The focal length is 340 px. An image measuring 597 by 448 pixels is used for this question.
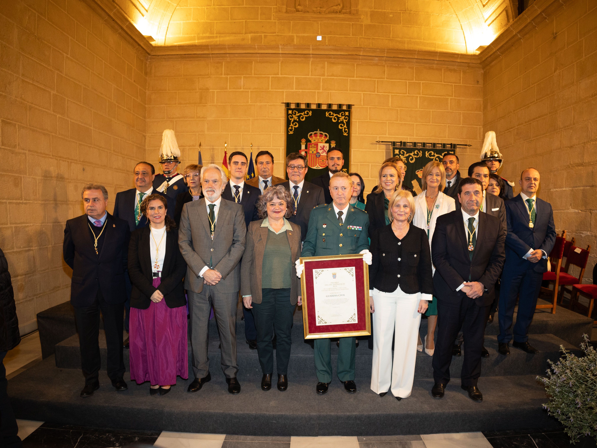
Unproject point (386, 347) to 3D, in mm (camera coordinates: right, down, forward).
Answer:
(715, 1000, 2739)

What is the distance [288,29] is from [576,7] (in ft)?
16.2

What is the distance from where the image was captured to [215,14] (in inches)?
282

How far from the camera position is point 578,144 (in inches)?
193

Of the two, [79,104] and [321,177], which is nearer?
[321,177]

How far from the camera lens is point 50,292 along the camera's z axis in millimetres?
4865

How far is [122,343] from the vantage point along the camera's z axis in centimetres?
297

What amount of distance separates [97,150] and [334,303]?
5.16 metres

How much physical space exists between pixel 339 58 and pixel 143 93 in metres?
4.14

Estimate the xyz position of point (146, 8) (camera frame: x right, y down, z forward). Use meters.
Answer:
(-3.07, -4.36, 7.00)

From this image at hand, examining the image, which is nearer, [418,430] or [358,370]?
[418,430]

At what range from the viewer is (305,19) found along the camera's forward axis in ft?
23.3

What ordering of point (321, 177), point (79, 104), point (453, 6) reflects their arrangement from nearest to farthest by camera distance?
point (321, 177) → point (79, 104) → point (453, 6)

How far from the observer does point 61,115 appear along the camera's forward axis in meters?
5.01

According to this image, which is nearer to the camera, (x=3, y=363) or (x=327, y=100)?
(x=3, y=363)

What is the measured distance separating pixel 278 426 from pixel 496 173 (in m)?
4.88

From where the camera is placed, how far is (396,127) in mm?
7205

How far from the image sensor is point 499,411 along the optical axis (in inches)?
103

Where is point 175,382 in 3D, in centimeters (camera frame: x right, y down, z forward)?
(-101, 132, 286)

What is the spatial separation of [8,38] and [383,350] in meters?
5.39

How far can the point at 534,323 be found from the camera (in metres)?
3.76

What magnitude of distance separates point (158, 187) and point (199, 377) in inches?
81.9

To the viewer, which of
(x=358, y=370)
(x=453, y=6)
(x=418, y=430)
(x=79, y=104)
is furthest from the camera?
(x=453, y=6)
